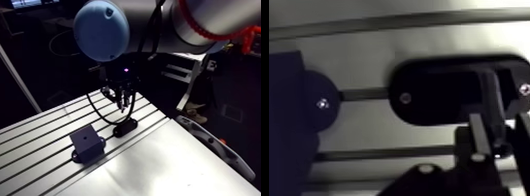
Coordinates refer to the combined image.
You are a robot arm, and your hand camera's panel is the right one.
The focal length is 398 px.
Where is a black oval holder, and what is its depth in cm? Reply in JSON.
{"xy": [438, 90], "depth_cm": 26.1}
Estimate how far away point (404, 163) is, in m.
0.301
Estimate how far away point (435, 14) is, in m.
0.261
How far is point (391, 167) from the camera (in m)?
0.302
